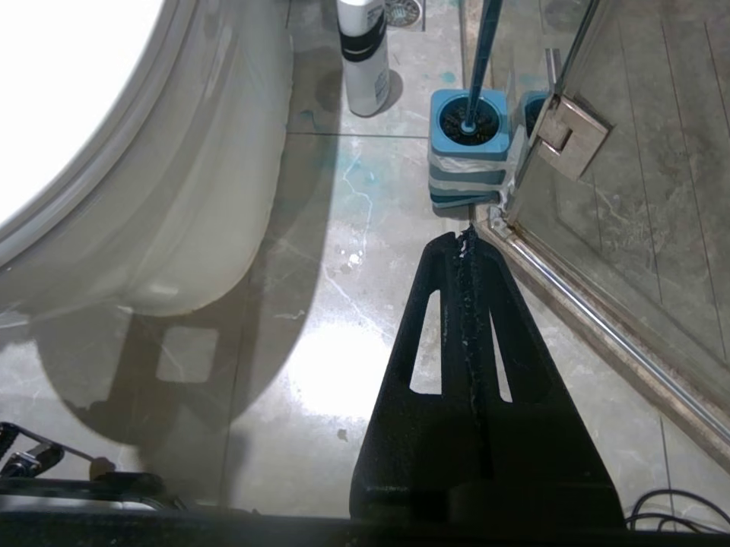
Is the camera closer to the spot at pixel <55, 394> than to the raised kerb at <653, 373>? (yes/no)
No

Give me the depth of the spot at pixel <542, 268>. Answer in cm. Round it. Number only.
66

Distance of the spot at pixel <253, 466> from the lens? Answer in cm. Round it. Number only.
65

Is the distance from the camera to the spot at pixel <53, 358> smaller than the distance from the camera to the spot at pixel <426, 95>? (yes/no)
Yes

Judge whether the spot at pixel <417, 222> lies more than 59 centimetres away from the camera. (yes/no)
Yes

